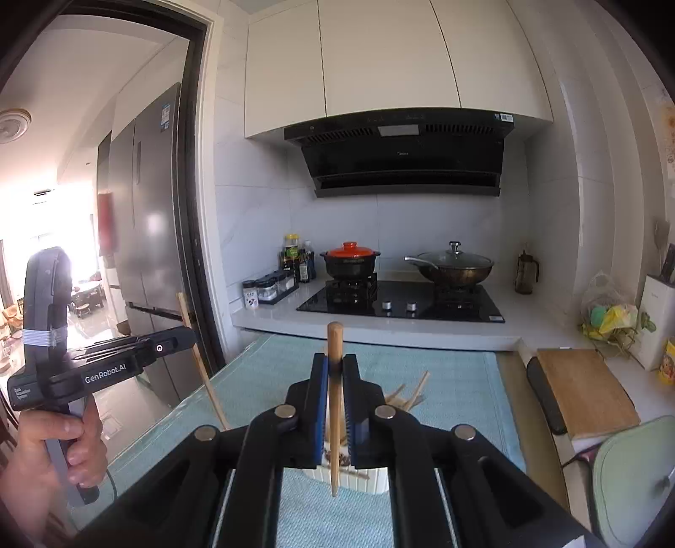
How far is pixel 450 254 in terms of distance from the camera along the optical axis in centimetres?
90.3

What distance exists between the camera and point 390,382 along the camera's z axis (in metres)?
0.61

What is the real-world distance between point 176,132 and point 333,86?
0.63 metres

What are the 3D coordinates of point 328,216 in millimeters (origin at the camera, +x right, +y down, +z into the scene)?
(-28, -390, 1317)

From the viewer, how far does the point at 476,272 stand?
2.646ft

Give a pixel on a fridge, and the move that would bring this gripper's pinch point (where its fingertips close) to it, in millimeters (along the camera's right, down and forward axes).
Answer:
(147, 219), offset (-865, -373, 819)

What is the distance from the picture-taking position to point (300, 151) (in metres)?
1.26

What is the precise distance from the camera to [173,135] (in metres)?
0.76

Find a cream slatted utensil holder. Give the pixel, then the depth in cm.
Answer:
(371,478), 30.2 cm

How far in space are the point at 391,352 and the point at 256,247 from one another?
73.8 centimetres

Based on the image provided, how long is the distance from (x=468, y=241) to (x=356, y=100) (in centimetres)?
81.1

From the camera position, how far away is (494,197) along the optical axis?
1000 millimetres

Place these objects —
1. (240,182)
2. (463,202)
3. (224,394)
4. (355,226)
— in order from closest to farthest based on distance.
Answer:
(224,394) → (240,182) → (463,202) → (355,226)

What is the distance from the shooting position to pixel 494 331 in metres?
0.67

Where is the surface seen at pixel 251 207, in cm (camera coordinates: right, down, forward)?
(-35.6, -36.7, 105.2)

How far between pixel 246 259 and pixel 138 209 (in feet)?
2.18

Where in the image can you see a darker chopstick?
(335, 337)

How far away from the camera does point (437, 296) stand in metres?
0.92

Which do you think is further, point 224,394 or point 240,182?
point 240,182
